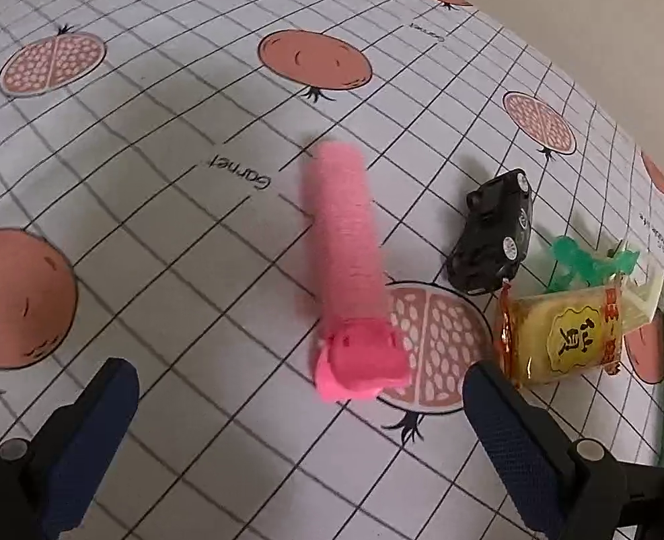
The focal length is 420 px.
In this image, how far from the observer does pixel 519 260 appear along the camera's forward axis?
0.560 feet

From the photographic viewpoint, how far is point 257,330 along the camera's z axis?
0.155 metres

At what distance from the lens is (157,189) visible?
0.168m

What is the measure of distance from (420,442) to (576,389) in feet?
0.325

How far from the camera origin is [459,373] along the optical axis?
172 mm

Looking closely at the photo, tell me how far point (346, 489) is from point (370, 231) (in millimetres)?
99

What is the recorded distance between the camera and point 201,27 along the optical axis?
0.222 meters

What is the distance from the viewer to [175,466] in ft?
0.414

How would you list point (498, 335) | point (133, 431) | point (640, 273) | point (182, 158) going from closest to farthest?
point (133, 431) → point (498, 335) → point (182, 158) → point (640, 273)

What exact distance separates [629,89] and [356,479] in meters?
0.422

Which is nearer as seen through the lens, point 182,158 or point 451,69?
point 182,158

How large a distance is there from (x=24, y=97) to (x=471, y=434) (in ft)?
0.923

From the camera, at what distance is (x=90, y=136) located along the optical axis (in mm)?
169

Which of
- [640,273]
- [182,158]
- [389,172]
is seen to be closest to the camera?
[182,158]

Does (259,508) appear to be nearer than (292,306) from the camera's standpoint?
Yes

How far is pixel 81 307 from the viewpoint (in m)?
0.138

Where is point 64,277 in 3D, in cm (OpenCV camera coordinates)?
(-10.6, 0.4, 14.0)

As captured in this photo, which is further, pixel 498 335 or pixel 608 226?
pixel 608 226

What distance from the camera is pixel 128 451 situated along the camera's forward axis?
0.404ft

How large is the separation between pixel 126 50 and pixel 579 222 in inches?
12.02

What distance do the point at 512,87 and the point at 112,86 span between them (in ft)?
0.938

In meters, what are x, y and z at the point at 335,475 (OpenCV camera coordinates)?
(0.002, 0.076, 0.141)

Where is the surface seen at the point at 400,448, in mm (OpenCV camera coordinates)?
(28, 70, 151)
